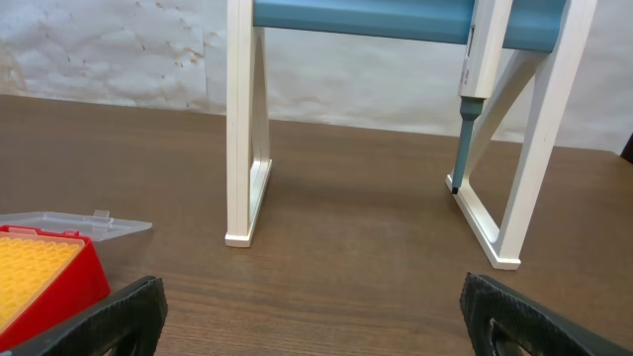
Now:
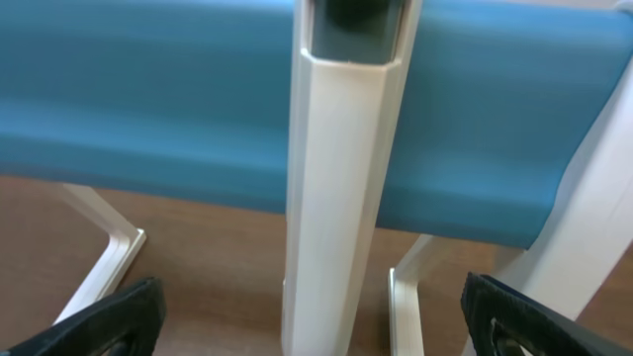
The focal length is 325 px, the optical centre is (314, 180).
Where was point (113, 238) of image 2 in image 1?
[253, 161]
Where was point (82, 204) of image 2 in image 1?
[258, 118]
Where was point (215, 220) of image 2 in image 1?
[313, 159]
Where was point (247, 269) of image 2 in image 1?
[349, 180]
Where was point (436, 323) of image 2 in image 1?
[486, 201]
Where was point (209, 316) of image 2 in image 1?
[335, 202]
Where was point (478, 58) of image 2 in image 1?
out of view
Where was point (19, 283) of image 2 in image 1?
[192, 189]
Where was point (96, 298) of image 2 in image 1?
[258, 189]
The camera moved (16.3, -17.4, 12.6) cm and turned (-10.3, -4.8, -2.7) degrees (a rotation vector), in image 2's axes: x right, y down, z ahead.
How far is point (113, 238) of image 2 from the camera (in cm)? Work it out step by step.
Same point in image 1: (253, 161)
Lens distortion: small
With the camera's turn undone = (253, 161) rotated by (10.3, 4.8, 2.7) degrees = (282, 99)
Shift in x = 282 - 113 = 169 px
Pixels from centre = 282 - 314 = -32 px
Depth = (focal length × move right - pixels from centre × move ahead) / shift = (325 × 16.3 - (-32) × 12.6) / 169 = (5297.5 - (-403.2)) / 169 = 5700.7 / 169 = 33.7 cm
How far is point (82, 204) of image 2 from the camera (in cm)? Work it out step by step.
Same point in image 1: (258, 118)
Lens distortion: small
With the camera's turn undone = (258, 118) rotated by (10.3, 4.8, 2.7) degrees = (288, 54)
Shift in x = 288 - 82 = 206 px
Pixels from centre = 288 - 314 = -26 px
Depth = (focal length × move right - pixels from centre × move ahead) / shift = (325 × 16.3 - (-26) × 12.6) / 206 = (5297.5 - (-327.6)) / 206 = 5625.1 / 206 = 27.3 cm
